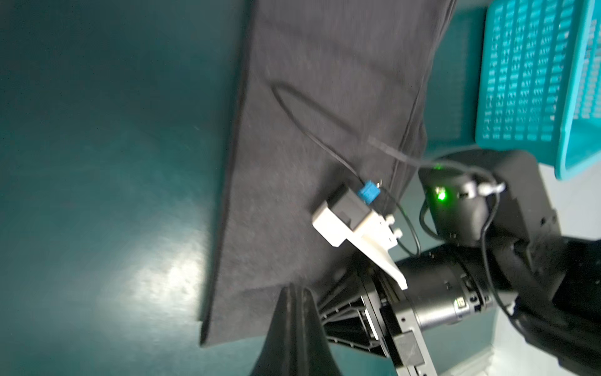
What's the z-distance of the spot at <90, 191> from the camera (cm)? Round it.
Depth: 13 cm.
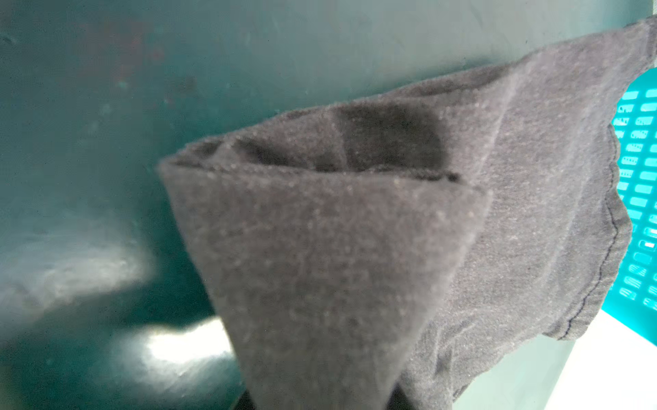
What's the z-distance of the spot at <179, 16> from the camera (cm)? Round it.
Depth: 6 cm.
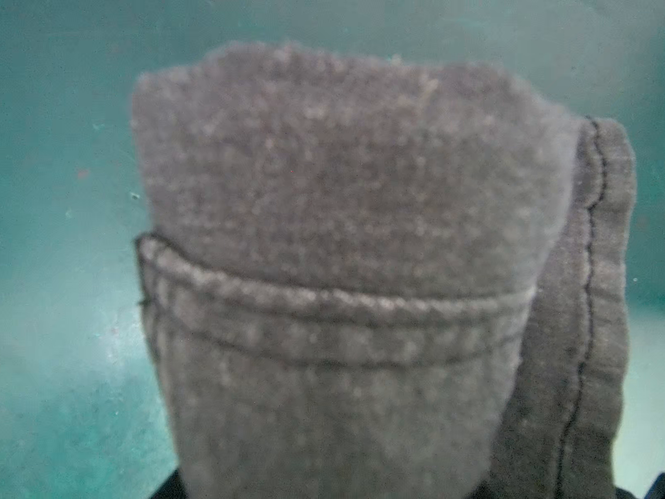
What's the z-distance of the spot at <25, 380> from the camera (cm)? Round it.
Depth: 10 cm.
